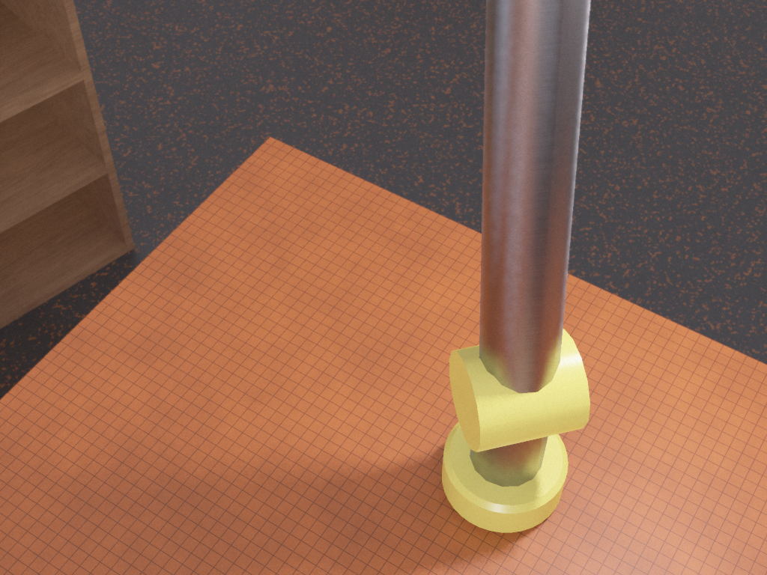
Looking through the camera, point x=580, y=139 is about 205.7 centimetres away.
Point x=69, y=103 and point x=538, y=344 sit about 123.0 centimetres from each other.
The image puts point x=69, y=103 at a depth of 169.6 centimetres.
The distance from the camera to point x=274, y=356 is 86.1 centimetres.
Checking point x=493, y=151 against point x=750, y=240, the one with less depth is point x=493, y=151.
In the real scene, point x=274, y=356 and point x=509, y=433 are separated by 24.4 centimetres, point to point.
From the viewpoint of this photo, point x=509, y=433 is 68.1 centimetres away.
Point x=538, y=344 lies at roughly 64.8 centimetres from the camera.
